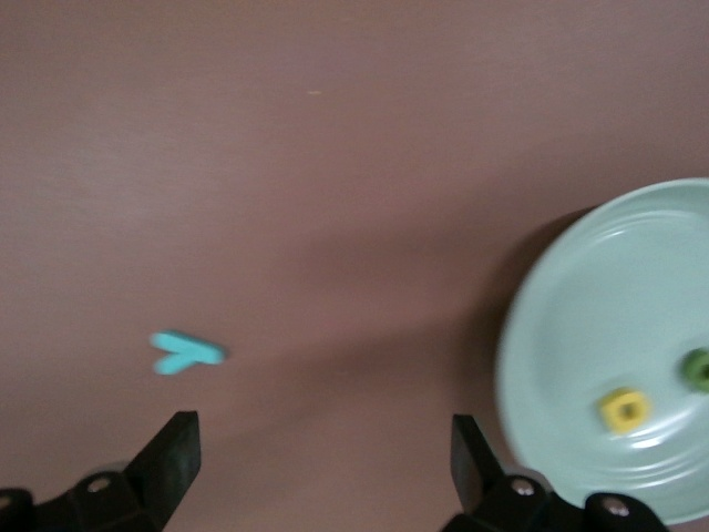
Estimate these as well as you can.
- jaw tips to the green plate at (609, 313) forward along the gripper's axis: 8.7 cm
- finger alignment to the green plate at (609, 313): Right by 15.9 cm, up by 2.3 cm
